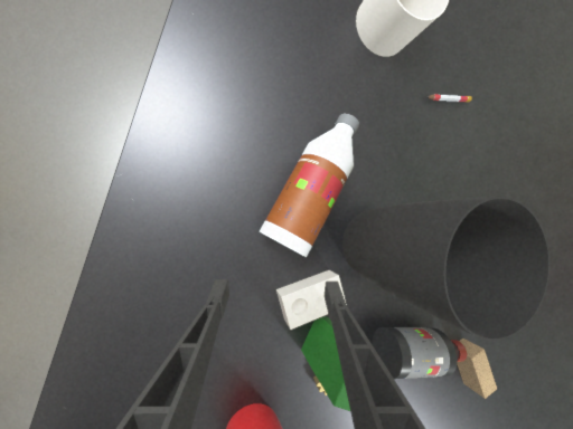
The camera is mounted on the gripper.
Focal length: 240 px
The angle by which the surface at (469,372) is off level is 90°.
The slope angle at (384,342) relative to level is 90°.
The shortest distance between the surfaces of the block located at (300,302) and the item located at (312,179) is 41 millimetres.
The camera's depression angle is 75°.
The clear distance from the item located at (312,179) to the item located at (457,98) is 165 millimetres.
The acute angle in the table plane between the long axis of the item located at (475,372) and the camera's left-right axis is 67°.
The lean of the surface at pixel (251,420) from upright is 5°.
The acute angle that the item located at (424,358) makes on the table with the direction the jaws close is 6°.
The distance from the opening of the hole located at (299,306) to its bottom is 9 millimetres.
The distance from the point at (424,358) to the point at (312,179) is 284 millimetres.
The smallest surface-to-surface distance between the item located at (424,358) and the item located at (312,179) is 169 millimetres.
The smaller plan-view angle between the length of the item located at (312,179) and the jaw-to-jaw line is 62°.
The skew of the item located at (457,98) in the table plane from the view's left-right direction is 5°.
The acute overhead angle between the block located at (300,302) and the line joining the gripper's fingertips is 17°.
